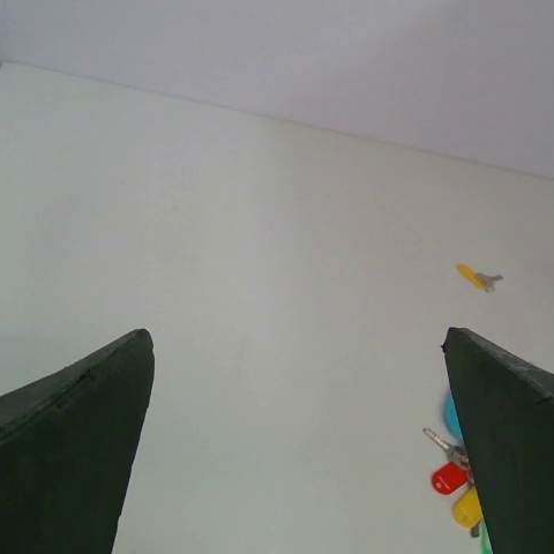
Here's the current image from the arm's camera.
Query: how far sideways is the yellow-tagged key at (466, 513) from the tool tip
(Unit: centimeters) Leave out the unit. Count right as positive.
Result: 14.6
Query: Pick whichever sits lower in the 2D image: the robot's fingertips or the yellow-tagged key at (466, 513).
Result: the yellow-tagged key at (466, 513)
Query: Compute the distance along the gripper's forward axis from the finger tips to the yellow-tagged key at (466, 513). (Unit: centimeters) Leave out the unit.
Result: 3.9
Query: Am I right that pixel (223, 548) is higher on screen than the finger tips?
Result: no
